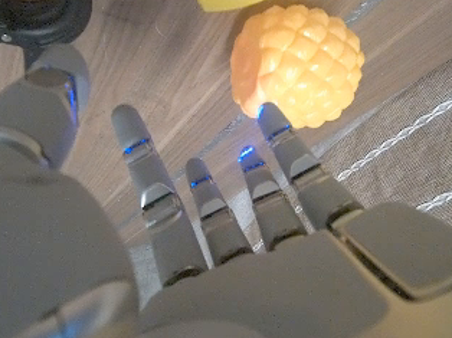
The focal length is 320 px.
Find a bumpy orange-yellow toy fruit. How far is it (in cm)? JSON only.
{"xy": [297, 55], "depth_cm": 21.0}
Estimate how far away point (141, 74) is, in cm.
26.2
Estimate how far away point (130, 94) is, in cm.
28.3
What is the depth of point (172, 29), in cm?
23.0
